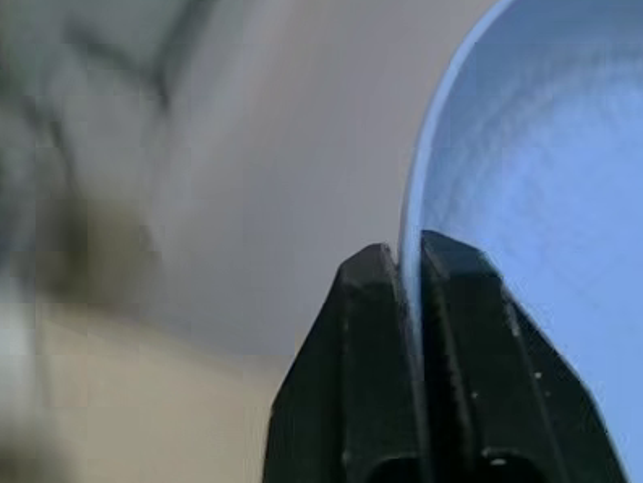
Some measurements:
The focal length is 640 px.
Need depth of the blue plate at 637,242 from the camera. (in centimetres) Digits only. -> 13.0
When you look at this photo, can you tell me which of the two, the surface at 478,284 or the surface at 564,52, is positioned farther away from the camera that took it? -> surface at 564,52
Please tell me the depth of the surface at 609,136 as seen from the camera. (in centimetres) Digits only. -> 13.5
